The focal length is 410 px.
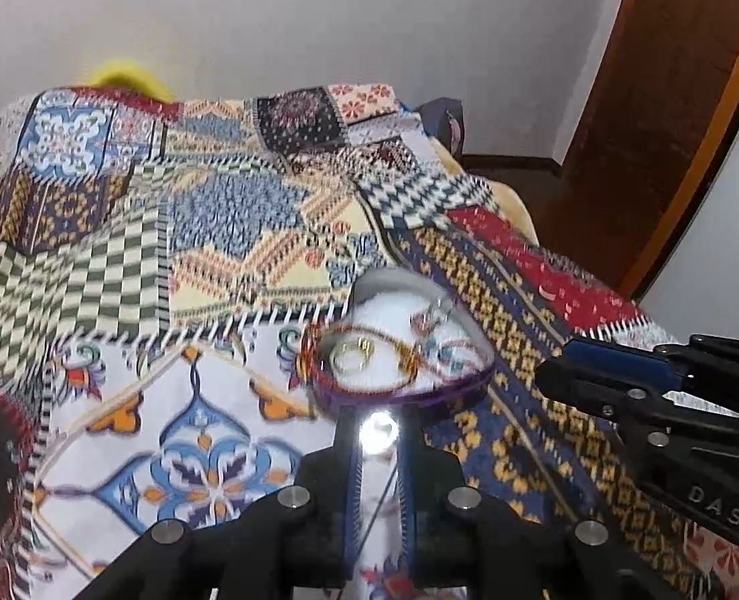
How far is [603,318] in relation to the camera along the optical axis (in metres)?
0.296

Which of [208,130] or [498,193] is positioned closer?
[498,193]

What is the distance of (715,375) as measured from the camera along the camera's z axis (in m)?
0.126

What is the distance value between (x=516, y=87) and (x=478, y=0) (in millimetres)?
498

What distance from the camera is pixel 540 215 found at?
1.742 meters

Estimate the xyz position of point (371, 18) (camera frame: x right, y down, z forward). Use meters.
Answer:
(-0.001, -0.986, 1.199)

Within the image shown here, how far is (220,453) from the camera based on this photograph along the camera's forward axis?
19.0cm

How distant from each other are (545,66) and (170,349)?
2020 mm

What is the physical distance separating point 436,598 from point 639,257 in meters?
1.256

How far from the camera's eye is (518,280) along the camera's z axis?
31.3cm

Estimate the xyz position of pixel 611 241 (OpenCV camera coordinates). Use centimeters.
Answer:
(115.3, -29.0, 171.9)

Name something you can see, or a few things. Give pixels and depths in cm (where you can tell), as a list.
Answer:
- purple heart-shaped jewelry box (451, 395): 20.9 cm
- wooden door (668, 57): 120.9 cm
- gold ring (356, 351)
- patchwork bedspread (193, 257): 28.3 cm

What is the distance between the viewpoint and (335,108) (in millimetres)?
667

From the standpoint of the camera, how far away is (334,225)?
1.070 ft

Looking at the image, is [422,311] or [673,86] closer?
[422,311]

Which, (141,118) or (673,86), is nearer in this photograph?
(141,118)

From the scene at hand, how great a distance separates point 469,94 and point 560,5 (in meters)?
0.653

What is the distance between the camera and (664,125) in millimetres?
1338
